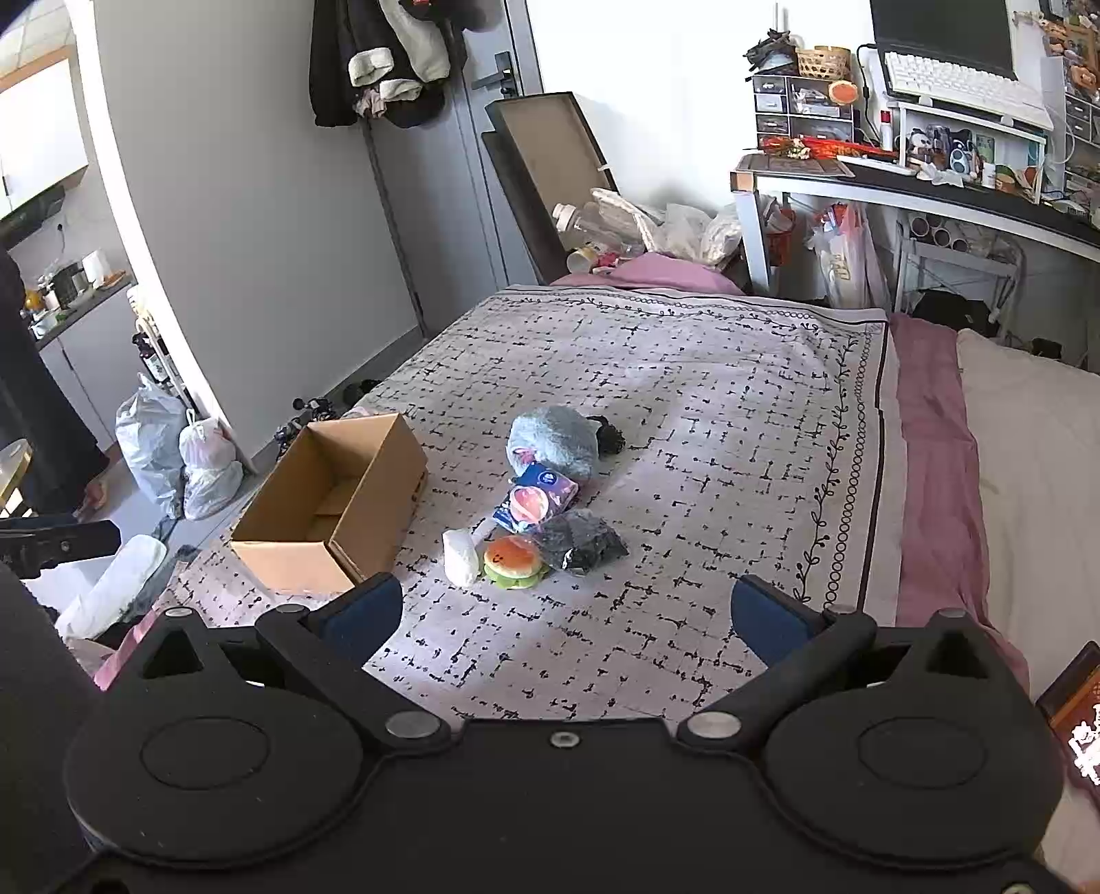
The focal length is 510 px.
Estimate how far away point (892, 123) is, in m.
0.769
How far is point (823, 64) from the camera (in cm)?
74.4
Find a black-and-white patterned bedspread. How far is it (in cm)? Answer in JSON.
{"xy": [762, 457], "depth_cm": 53.0}
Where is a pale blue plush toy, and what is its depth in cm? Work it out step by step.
Location: (559, 439)
Endpoints: (561, 473), (570, 408)
Span in the image = sqrt((570 - 561)^2 + (473 - 408)^2) = 66 px
Actual span: about 6.9 cm
Distance = focal length * actual span / span in the image = 510 * 6.9 / 66 = 53.3 cm
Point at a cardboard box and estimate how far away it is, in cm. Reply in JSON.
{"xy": [322, 479], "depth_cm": 62.5}
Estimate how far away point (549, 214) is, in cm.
109.4
